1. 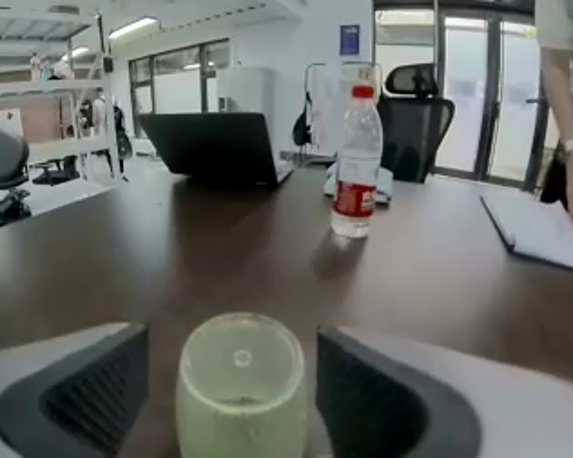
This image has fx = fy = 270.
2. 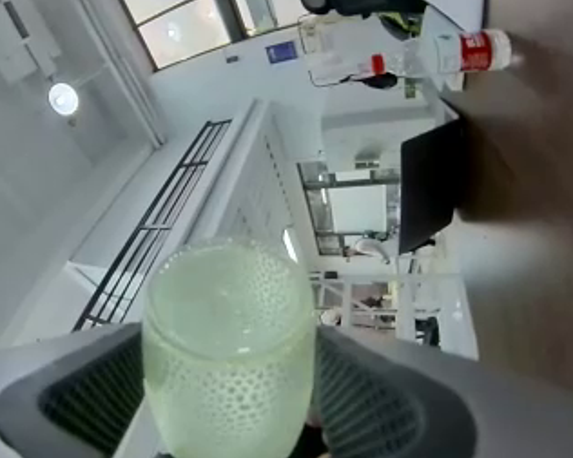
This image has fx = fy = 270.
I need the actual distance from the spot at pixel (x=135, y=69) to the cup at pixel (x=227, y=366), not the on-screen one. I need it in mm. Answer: 5192
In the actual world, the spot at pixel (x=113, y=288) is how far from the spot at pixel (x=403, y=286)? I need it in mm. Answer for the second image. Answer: 2872
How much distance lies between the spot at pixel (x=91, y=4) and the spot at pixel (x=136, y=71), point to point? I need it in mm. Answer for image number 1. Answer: 2479
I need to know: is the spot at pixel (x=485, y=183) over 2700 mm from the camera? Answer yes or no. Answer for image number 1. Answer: yes
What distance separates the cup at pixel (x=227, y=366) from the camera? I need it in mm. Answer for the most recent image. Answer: 89
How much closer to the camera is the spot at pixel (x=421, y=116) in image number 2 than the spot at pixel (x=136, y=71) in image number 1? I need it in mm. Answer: 1002
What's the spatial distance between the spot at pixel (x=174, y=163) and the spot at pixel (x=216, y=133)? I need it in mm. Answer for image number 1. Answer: 191
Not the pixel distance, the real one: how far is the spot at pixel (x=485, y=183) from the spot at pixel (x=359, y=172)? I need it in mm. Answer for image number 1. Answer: 4211
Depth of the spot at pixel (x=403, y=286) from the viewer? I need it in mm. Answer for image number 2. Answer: 1938
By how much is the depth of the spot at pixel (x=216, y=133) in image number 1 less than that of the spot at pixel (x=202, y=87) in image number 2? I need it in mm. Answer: 3457
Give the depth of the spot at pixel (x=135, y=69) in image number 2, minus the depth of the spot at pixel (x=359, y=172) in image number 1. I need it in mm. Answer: 3313
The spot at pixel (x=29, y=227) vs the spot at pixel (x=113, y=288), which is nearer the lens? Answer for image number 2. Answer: spot at pixel (x=113, y=288)
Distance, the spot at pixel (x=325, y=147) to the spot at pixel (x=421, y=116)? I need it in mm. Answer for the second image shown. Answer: 1485
